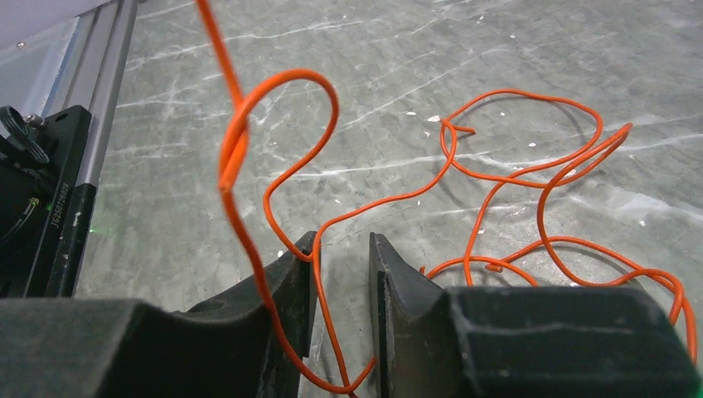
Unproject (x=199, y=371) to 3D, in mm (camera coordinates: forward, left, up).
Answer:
(47, 21, -23)

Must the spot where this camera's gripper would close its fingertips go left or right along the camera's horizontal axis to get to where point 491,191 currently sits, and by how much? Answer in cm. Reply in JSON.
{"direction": "right", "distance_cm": 6.3}

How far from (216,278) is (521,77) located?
182 millimetres

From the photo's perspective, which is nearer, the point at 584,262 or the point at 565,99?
the point at 584,262

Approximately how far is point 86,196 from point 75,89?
0.475 feet

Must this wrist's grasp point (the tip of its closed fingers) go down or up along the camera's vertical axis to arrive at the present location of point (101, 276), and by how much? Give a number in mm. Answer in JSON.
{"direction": "down", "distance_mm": 24}

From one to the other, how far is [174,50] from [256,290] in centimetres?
29.5

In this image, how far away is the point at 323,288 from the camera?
15.3 cm

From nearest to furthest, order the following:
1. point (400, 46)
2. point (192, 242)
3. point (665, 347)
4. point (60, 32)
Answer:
1. point (665, 347)
2. point (192, 242)
3. point (400, 46)
4. point (60, 32)

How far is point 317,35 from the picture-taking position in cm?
25.6

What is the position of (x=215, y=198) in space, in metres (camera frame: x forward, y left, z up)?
(0.199, 0.079, -0.001)

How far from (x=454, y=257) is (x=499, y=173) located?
0.044 metres

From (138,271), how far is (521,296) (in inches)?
8.00

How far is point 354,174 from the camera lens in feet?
0.594

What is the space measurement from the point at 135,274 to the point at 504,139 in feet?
0.646

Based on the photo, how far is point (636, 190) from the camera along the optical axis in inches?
5.48

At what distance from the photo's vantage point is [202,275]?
17.4 cm

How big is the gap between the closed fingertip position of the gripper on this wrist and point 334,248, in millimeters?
14

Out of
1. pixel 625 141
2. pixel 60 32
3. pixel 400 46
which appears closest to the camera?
pixel 625 141

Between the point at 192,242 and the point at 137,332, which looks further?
the point at 192,242

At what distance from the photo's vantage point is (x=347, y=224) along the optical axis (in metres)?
0.167

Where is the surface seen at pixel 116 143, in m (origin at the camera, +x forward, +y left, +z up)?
(0.255, 0.173, 0.039)

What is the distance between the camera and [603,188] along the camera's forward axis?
0.143 meters

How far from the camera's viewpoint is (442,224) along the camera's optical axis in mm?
154

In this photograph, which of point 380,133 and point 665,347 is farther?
point 380,133

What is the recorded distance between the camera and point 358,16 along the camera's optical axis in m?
0.254

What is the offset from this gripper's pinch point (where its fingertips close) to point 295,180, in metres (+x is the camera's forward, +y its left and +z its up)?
(0.041, 0.027, 0.028)
